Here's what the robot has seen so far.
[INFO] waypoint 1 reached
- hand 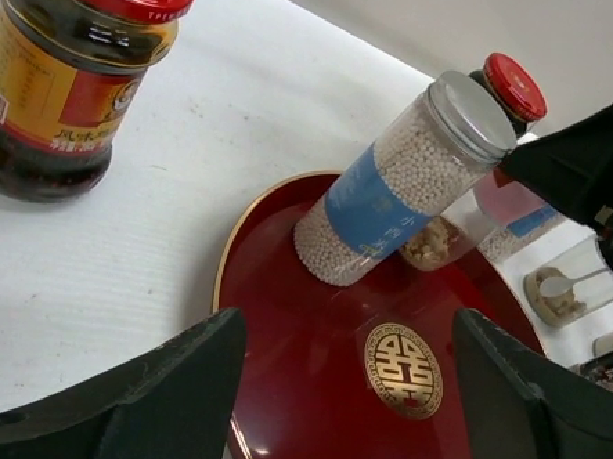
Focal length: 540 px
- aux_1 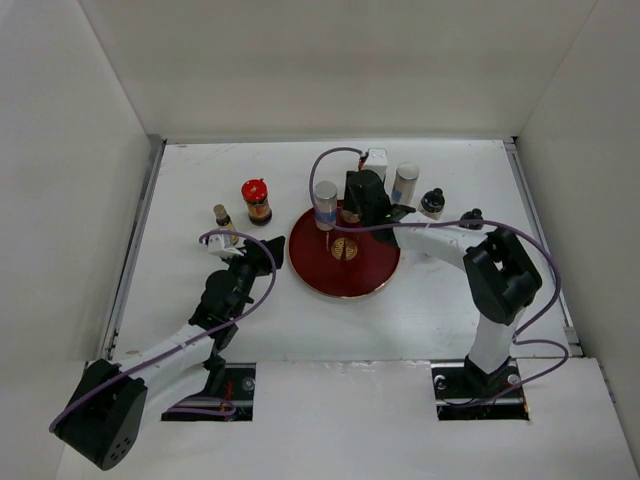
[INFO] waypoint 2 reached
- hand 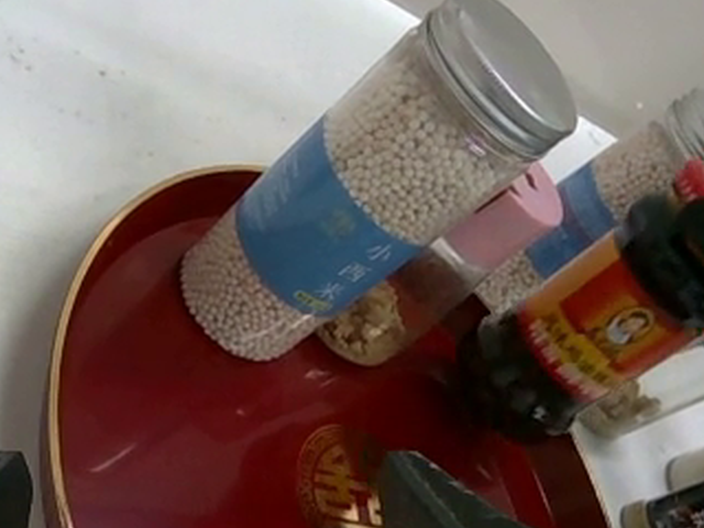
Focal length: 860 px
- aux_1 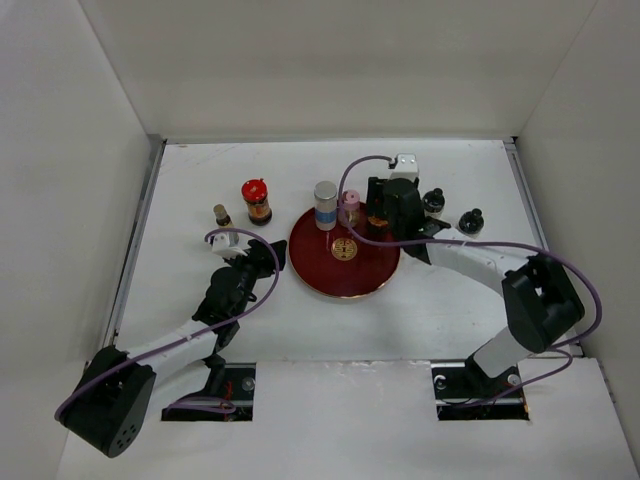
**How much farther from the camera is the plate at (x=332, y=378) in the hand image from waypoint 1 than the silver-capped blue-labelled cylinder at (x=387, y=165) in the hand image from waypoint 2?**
6.1 centimetres.

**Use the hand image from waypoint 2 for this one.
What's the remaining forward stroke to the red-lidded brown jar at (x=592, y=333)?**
15.7 centimetres.

